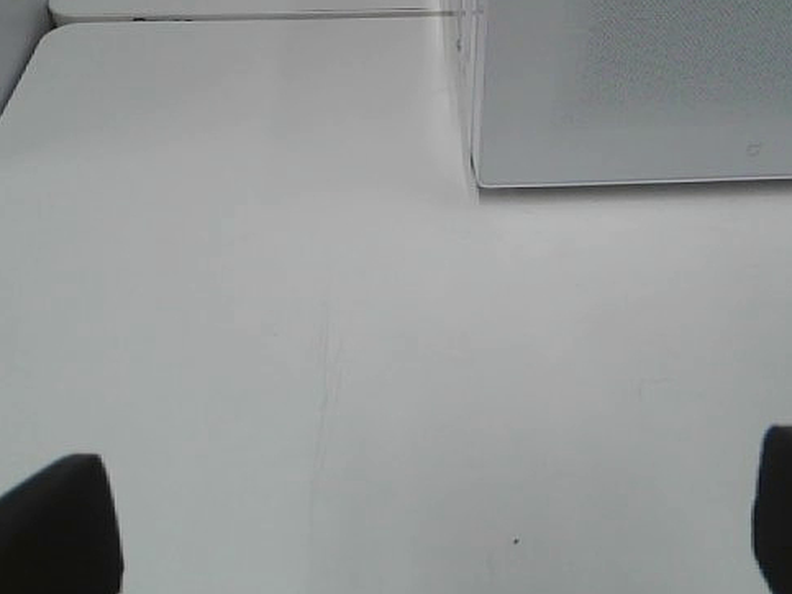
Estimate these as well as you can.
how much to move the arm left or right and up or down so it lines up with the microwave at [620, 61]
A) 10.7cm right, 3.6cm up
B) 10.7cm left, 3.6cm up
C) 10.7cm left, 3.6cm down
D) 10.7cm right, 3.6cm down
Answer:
A
